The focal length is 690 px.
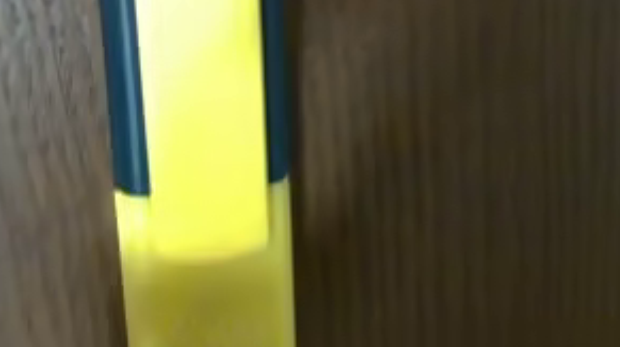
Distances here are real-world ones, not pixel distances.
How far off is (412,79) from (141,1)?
0.05m

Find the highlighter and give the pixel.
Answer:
(201, 179)

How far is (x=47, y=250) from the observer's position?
10.2 centimetres

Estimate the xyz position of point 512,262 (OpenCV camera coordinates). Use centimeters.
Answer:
(3.5, 1.6, 12.6)

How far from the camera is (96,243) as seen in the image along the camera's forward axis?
4.10 inches

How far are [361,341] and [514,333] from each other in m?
0.03

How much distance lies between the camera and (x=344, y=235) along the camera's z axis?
0.378ft

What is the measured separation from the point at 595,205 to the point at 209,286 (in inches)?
2.84

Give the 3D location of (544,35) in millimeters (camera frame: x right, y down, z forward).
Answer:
(37, -22, 115)

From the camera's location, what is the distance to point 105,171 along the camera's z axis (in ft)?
0.33

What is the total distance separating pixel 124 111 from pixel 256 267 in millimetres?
28

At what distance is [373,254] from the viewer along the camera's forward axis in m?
0.12

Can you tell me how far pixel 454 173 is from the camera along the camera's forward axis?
118 millimetres

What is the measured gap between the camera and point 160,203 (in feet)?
0.29

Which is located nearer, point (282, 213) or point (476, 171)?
point (282, 213)

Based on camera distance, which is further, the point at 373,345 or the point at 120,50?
the point at 373,345

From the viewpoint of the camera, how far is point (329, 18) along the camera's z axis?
104 millimetres
